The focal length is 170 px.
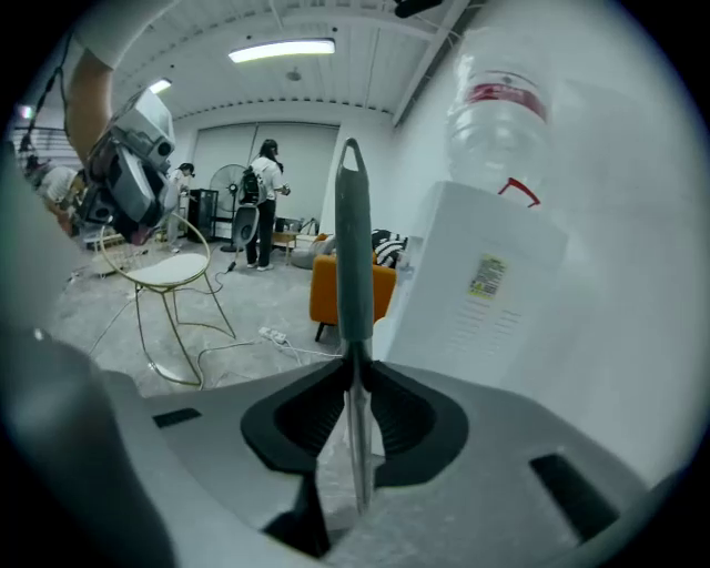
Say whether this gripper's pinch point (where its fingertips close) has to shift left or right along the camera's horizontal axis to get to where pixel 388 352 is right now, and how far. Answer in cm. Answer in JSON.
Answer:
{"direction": "right", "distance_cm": 7.3}

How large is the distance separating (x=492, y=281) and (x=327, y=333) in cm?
106.2

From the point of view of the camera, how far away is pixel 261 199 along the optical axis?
1.664 metres

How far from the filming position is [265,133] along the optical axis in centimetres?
249.7

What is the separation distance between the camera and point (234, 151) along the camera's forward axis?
8.376 feet

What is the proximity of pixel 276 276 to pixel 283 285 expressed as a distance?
271mm

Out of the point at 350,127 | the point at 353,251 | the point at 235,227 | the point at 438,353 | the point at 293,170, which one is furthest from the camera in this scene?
the point at 293,170

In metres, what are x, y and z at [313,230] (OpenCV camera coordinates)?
(-0.822, -0.932, 3.103)

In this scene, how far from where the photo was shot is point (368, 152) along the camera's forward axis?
254.7cm

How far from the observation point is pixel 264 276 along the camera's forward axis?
1.824 metres

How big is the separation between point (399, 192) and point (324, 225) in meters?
1.546

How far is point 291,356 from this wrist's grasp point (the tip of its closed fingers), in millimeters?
924

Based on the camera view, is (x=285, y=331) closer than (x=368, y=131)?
Yes

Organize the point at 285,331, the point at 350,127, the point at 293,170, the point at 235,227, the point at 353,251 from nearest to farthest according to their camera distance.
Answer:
the point at 353,251 → the point at 285,331 → the point at 235,227 → the point at 350,127 → the point at 293,170

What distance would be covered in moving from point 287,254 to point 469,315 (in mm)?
2494

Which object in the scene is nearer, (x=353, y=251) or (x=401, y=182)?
(x=353, y=251)

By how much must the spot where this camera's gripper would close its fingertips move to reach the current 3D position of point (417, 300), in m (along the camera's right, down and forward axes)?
(0.112, -0.017, 0.169)

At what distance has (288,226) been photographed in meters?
3.025

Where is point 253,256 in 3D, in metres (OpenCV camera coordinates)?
(-1.341, -0.286, 1.987)

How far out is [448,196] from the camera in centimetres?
22.0

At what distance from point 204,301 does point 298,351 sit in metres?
0.964

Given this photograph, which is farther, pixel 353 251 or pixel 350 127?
pixel 350 127

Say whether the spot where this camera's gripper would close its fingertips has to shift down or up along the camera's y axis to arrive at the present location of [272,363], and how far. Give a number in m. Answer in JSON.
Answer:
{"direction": "down", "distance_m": 0.398}

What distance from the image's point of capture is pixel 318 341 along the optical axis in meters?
1.041

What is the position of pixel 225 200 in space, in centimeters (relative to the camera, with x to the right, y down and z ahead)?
(-224.7, -135.3, 231.0)

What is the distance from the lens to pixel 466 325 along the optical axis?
26.6 centimetres

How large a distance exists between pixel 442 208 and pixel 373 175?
9.765ft
